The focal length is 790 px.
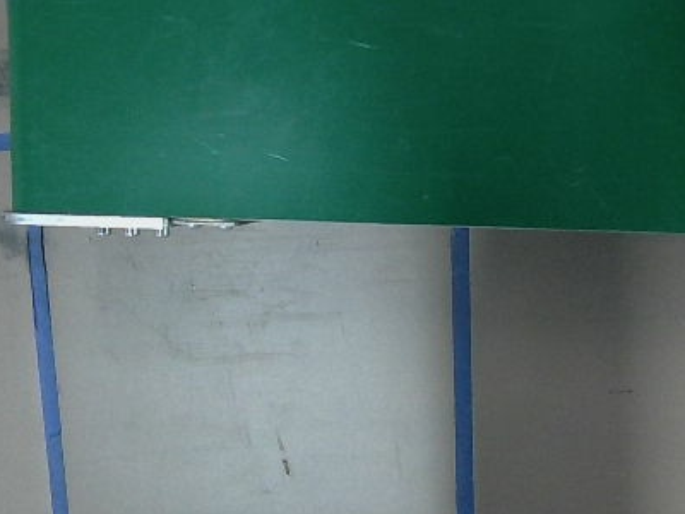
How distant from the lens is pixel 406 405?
1.480ft

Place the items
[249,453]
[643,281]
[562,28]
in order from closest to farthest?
[562,28]
[643,281]
[249,453]

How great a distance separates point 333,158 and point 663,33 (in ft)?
0.521

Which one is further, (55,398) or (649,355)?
(55,398)

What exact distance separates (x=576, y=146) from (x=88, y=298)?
0.283 metres

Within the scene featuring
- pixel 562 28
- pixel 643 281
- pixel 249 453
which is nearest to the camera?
pixel 562 28

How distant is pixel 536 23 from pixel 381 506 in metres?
0.278

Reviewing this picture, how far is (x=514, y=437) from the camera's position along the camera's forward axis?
447 millimetres

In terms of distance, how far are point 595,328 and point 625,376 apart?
0.032 meters

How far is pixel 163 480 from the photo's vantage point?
0.470 m

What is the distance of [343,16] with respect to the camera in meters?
0.363

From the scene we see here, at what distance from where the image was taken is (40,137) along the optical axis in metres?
0.379

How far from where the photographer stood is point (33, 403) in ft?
1.549

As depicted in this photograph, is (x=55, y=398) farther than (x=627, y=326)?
Yes

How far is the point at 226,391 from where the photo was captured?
0.460 metres

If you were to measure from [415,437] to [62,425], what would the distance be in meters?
0.209

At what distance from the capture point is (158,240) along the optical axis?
1.489 ft

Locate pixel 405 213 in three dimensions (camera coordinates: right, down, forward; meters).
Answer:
(0.029, -0.020, 0.366)

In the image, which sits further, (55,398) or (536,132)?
(55,398)

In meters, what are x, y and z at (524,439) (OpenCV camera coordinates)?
(0.103, 0.104, 0.447)

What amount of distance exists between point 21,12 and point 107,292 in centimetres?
16.0

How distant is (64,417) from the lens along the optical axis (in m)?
0.471

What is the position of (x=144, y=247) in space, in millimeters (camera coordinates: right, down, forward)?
(-113, -5, 455)
